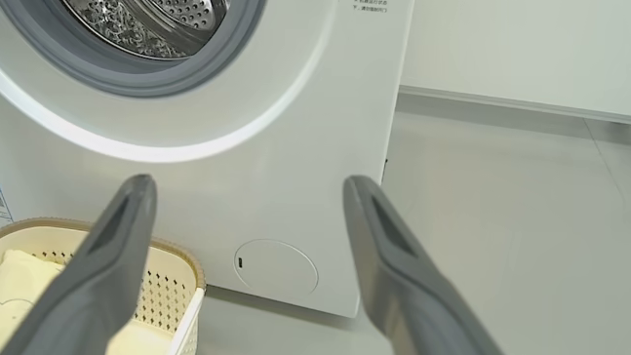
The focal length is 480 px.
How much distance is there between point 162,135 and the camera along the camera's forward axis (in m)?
0.534

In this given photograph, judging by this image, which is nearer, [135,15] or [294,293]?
[294,293]

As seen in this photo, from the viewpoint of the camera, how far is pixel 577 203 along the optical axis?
953 millimetres

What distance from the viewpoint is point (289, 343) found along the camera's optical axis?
2.046ft

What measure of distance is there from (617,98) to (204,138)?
2.971 ft

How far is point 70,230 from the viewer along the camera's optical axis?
1.794 ft

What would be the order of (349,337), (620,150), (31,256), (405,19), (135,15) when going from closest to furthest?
(405,19) → (31,256) → (349,337) → (135,15) → (620,150)

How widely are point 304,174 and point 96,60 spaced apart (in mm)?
270

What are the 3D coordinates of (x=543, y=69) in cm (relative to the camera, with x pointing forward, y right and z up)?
(105.1, 45.1, 21.8)

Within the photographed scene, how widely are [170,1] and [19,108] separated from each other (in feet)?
1.187

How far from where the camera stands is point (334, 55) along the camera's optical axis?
1.455ft

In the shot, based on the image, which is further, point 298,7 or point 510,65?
point 510,65

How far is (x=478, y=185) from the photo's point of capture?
0.973 m

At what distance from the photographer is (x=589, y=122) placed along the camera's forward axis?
1229 mm

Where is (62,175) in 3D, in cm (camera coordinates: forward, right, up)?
(56.9, -32.4, 0.4)

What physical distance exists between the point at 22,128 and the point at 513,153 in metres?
0.943

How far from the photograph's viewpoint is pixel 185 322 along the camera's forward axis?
434 mm

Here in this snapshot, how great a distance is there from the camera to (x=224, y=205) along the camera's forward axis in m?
0.557

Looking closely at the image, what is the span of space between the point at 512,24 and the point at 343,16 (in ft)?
2.298

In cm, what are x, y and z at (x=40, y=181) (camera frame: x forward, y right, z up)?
(58.2, -36.4, -0.5)

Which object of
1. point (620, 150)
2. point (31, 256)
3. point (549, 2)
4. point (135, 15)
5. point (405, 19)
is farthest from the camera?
point (620, 150)

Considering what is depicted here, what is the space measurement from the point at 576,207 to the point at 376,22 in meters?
0.686

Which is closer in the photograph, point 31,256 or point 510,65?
point 31,256
